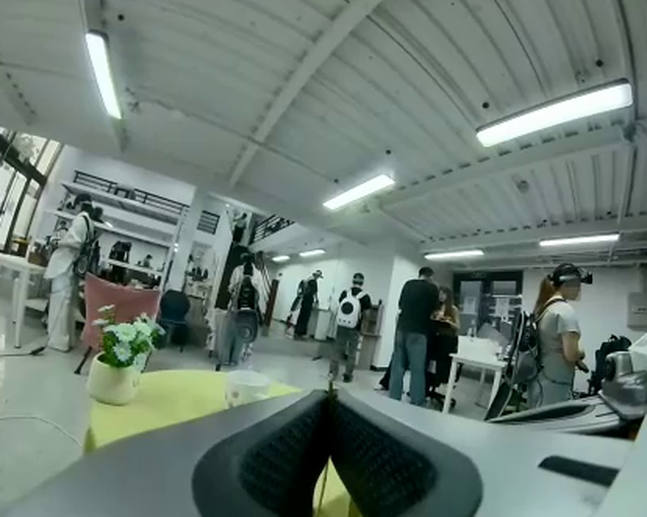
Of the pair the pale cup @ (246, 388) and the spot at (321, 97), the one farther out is the spot at (321, 97).
